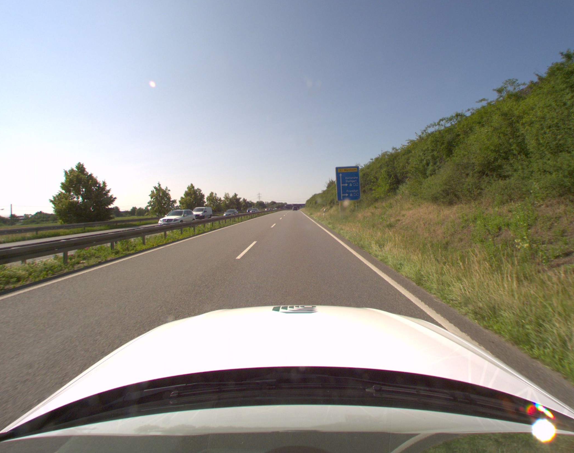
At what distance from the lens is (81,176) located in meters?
27.3

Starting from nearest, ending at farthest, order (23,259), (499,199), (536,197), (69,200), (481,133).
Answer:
(23,259) → (536,197) → (499,199) → (481,133) → (69,200)

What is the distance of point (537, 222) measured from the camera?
6.90 metres

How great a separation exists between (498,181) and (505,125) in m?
2.11

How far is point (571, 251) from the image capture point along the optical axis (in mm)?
5534

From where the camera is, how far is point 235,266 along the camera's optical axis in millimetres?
6905

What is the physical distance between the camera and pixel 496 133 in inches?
354

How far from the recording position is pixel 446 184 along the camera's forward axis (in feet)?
38.5

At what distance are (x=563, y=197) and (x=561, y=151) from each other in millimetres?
1452

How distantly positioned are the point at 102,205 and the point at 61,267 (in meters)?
24.4

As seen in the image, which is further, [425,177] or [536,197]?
[425,177]

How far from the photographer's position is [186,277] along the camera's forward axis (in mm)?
5927

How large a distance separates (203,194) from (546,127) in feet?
185

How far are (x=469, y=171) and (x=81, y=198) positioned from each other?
33.4 metres

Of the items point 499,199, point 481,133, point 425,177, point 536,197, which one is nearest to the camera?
point 536,197

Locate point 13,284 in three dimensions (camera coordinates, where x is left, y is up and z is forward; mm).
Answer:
(6017, -1237, 6096)

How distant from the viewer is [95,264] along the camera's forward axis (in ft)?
24.9

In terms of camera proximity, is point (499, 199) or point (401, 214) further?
point (401, 214)

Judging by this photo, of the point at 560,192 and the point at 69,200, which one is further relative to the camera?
the point at 69,200

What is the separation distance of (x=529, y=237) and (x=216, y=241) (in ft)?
35.2

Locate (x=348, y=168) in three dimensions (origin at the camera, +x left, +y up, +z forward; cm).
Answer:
(-655, 616, 2794)

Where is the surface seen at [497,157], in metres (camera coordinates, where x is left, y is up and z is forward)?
(-7.38, 2.41, 9.13)

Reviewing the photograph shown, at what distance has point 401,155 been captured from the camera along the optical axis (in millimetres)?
21944
